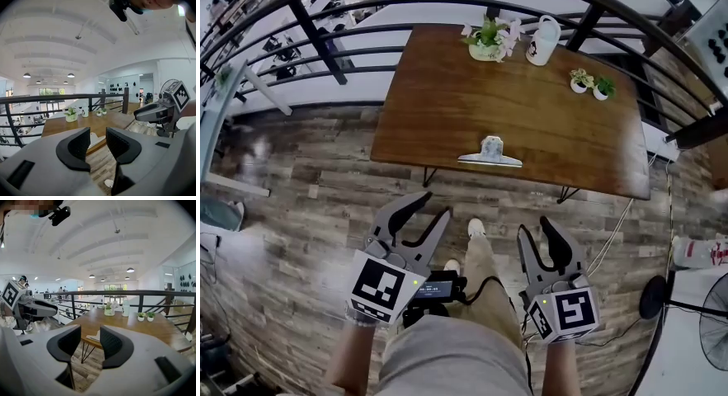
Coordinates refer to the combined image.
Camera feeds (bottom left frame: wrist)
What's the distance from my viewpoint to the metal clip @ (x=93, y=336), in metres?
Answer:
0.342 metres, roughly.
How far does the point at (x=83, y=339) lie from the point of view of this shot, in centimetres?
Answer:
Around 33.1 centimetres.
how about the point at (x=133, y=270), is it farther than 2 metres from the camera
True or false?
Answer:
True.
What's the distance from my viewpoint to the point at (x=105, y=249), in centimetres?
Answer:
Its depth is about 306.6 centimetres.
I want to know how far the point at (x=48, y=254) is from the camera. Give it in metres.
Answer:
The point at (x=48, y=254) sits about 2.399 metres away.
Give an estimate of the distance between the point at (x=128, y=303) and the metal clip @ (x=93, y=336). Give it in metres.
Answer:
0.494 metres or so.
